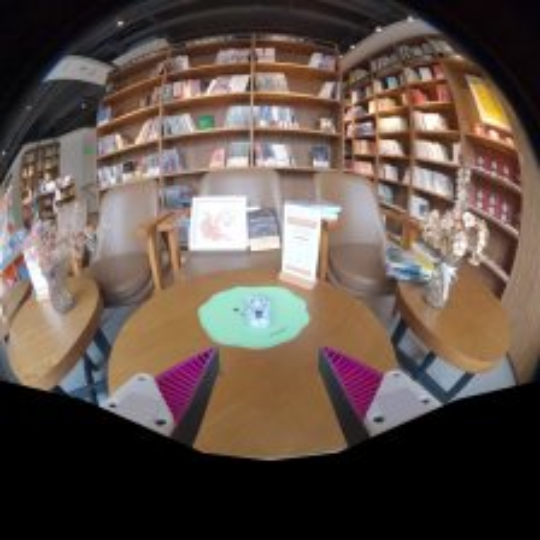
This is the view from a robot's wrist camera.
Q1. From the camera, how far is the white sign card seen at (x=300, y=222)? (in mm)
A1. Around 524 mm.

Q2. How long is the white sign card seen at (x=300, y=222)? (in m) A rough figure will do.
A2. Looks like 0.19 m.

